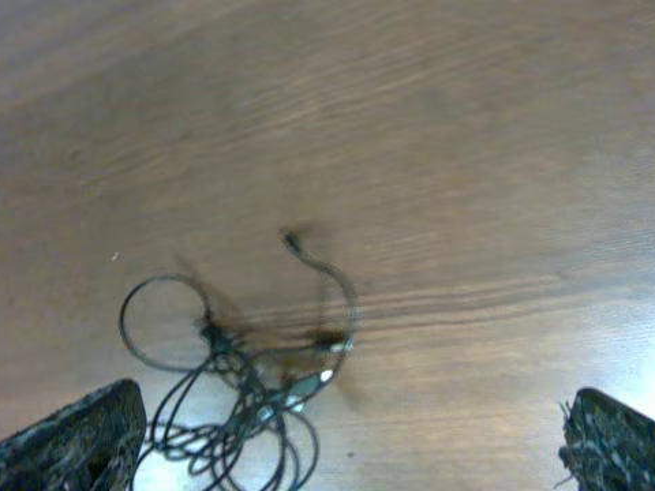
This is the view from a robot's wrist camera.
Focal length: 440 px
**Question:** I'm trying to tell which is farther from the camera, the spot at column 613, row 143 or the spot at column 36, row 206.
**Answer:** spot at column 36, row 206

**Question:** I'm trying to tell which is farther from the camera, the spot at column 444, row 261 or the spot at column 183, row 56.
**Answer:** spot at column 183, row 56

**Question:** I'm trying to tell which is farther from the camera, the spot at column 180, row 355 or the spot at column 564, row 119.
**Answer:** spot at column 180, row 355

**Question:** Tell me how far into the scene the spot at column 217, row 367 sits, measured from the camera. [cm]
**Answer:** 39.6

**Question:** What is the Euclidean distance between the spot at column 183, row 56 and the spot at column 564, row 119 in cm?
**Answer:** 29.8

